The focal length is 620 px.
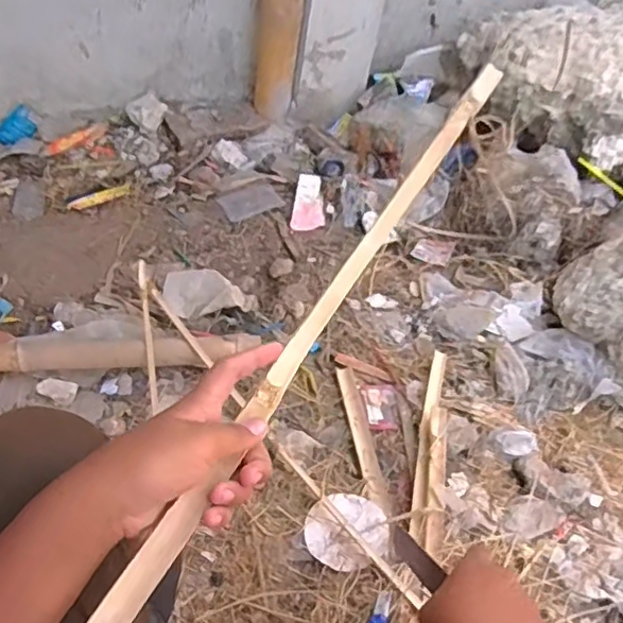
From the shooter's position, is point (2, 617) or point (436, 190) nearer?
point (2, 617)

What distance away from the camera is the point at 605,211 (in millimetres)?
1402

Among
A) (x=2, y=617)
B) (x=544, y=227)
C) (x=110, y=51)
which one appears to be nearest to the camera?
(x=2, y=617)

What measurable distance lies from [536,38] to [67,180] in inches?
38.35

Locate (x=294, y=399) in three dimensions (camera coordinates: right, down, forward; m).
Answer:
(-0.034, 0.161, 1.068)

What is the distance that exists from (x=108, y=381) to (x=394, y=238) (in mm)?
672

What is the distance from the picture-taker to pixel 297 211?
1392 millimetres

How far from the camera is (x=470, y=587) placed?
1.408 feet

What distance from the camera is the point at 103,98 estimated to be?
1.482 m

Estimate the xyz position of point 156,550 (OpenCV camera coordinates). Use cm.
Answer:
(-9.3, 14.4, 34.0)

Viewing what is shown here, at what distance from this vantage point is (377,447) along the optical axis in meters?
1.032

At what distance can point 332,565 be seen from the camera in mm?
865

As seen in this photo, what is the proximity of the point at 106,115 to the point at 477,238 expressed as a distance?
863 millimetres

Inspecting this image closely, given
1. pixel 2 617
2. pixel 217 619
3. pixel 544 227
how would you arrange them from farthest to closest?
1. pixel 544 227
2. pixel 217 619
3. pixel 2 617

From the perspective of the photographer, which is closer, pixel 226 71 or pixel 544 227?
pixel 544 227

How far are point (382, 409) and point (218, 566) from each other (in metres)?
0.404

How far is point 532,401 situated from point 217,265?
642 mm

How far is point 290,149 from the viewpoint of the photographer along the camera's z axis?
153.1 centimetres

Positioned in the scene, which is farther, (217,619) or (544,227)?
(544,227)

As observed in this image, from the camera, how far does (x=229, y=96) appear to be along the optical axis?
1579mm

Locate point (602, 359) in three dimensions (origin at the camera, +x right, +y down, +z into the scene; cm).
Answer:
(48.7, 10.4, 116.9)

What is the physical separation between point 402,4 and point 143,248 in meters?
0.799

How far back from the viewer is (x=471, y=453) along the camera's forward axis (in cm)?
104.8
